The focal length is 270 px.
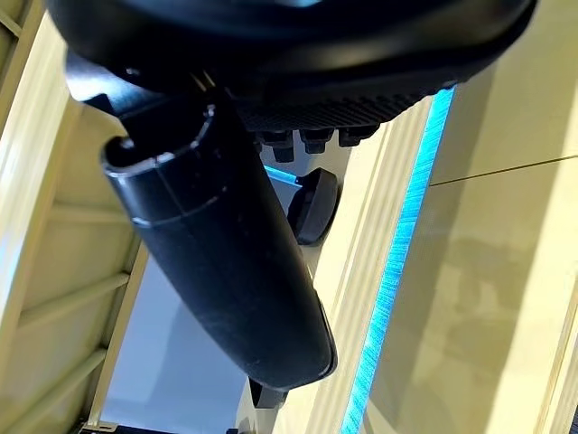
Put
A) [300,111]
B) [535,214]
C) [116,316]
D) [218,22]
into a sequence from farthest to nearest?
1. [116,316]
2. [535,214]
3. [300,111]
4. [218,22]

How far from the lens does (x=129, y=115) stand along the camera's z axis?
0.049 meters

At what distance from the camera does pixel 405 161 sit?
33.9 centimetres

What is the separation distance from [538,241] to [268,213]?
0.601m

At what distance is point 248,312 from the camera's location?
6.9 cm

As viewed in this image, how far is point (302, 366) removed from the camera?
85 mm

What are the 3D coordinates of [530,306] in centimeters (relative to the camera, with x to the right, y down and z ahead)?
(40.5, 14.0, 45.1)

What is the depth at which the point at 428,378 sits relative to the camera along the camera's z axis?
611 millimetres

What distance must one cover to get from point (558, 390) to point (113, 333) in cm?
78.9

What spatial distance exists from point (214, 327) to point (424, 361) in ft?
2.371

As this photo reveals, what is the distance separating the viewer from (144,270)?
2.022ft

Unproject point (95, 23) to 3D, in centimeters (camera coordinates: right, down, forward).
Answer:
(-2.8, -2.9, 4.0)

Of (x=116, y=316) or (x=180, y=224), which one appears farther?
(x=116, y=316)

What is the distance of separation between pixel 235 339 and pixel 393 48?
7.4 cm

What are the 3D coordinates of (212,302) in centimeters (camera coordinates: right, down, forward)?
(-1.8, 1.9, 6.6)

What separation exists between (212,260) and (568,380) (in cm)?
54.8

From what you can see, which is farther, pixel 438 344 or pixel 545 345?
pixel 438 344

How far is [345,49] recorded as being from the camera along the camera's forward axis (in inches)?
1.80

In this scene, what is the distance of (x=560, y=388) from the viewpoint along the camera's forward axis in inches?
14.67

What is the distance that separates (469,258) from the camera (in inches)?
23.82

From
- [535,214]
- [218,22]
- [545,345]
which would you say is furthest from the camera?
[535,214]

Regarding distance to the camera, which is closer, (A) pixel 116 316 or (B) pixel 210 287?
(B) pixel 210 287
